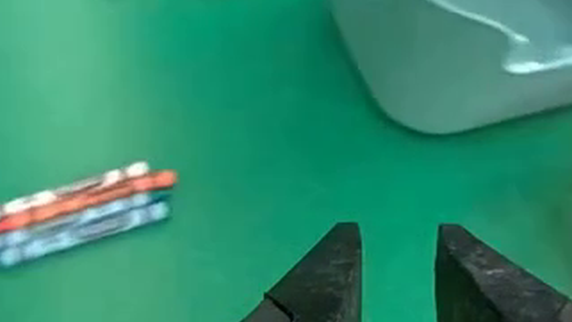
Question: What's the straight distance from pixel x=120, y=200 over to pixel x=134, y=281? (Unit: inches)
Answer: 1.7 in

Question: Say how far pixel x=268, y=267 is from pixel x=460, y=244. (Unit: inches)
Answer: 8.7 in

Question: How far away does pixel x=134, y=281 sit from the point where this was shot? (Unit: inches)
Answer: 11.7 in

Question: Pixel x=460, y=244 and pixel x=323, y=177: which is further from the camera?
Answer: pixel x=323, y=177

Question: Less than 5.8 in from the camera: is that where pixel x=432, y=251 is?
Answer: nope

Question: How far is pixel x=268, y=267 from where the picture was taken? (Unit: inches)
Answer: 12.0 in

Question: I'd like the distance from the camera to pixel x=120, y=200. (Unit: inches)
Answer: 12.4 in

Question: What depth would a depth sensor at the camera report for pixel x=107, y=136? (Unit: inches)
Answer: 13.5 in

